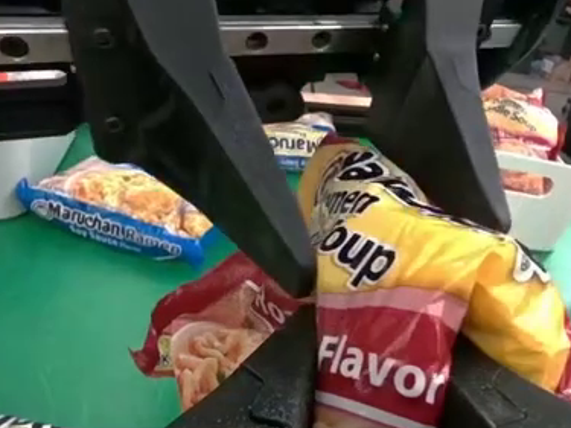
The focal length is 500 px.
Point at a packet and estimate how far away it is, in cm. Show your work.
Location: (101, 198)
Opposite edges: (44, 180), (208, 234)
Apparent size = √((208 − 44)² + (234 − 180)²) = 173 px
Actual size ≈ 11.4 cm
Depth = focal length × actual size / apparent size = 500 × 11.4 / 173 = 32.9 cm
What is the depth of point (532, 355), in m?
0.075
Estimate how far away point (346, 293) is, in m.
0.082
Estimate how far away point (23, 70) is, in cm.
12.6
